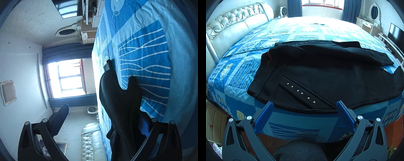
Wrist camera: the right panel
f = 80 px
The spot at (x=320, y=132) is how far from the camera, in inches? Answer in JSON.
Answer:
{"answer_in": 6.8}
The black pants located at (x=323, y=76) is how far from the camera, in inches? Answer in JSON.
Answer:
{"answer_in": 7.8}
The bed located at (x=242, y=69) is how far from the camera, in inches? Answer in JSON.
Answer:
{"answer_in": 10.0}
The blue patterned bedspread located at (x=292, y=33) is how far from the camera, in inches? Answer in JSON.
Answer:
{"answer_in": 18.0}
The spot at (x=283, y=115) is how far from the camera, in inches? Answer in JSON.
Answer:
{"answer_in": 6.5}
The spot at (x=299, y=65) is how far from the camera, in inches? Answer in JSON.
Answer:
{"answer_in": 8.8}
